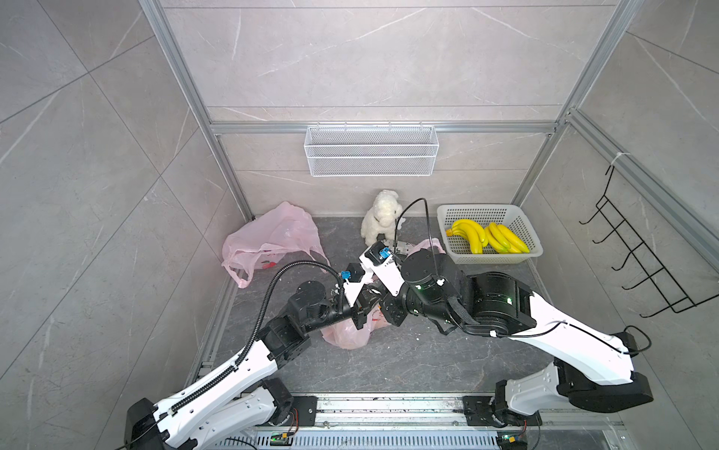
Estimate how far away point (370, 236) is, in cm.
108.5
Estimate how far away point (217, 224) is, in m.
1.026
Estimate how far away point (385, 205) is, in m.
0.986
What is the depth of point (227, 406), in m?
0.556
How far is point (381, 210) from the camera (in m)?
0.986
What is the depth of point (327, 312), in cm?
56.6
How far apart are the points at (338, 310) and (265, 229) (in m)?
0.651
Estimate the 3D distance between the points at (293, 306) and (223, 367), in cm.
15.4
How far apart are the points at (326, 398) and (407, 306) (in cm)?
51.1
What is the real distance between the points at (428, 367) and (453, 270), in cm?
57.8
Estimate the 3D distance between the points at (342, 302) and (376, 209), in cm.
49.4
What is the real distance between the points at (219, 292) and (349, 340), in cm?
63.9
